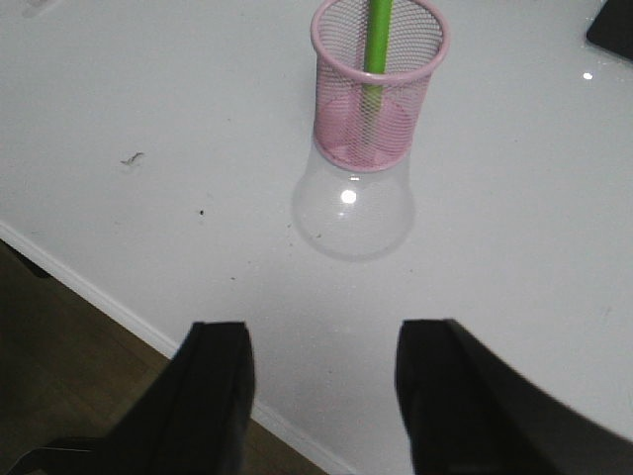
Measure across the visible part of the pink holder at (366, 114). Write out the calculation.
Actual span ≈ 7.3 cm
Edge pixels: (316, 86), (427, 86)
Span in the image = 427 − 316 = 111 px
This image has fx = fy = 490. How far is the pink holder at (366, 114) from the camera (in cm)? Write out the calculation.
Depth = focal length × actual span ÷ span in the image = 490 × 7.3 ÷ 111 = 32.2 cm
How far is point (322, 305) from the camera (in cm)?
32.4
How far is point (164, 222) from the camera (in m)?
0.352
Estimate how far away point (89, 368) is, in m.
1.010
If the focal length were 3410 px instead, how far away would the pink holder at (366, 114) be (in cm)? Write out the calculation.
Depth = focal length × actual span ÷ span in the image = 3410 × 7.3 ÷ 111 = 224.3 cm
